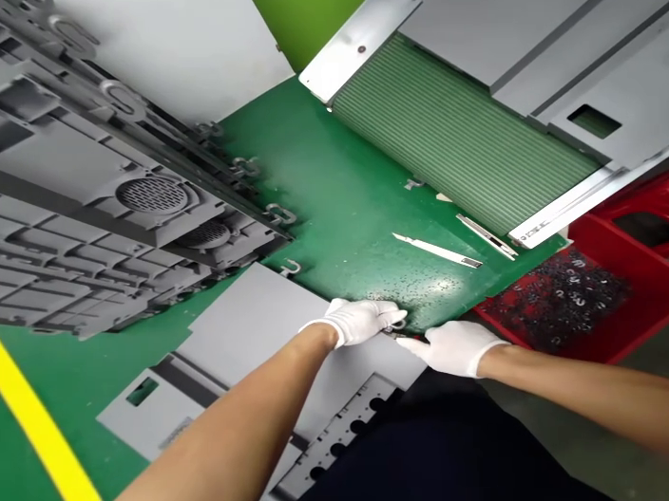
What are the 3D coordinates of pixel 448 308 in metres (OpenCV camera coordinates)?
(0.189, 0.130, 0.477)

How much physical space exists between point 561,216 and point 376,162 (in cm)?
37.2

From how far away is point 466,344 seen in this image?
35.9 cm

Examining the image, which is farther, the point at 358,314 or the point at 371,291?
the point at 371,291

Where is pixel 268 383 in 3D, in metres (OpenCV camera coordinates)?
(-0.059, 0.163, 0.298)

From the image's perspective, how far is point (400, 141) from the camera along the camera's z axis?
473mm

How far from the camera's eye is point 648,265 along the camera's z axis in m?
0.912

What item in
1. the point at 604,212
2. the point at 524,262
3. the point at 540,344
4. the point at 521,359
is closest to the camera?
the point at 521,359

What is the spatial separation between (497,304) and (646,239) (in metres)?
0.741

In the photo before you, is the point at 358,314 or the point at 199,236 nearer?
the point at 358,314

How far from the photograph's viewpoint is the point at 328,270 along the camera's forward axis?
560 millimetres

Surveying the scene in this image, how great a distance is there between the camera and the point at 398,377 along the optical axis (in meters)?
0.430

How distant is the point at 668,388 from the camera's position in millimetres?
198

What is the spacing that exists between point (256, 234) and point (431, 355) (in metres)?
0.369

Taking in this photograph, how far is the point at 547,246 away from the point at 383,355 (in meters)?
0.357

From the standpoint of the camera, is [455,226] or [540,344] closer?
[455,226]

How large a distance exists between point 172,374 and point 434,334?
1.500 feet

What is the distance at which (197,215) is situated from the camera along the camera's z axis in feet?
1.522

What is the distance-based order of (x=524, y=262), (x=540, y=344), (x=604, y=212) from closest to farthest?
(x=524, y=262), (x=604, y=212), (x=540, y=344)

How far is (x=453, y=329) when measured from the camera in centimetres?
38.1

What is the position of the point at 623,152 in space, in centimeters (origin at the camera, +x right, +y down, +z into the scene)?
(31.6, -14.6, 27.5)

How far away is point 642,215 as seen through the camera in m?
0.980

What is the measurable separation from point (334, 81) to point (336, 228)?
31.1 centimetres
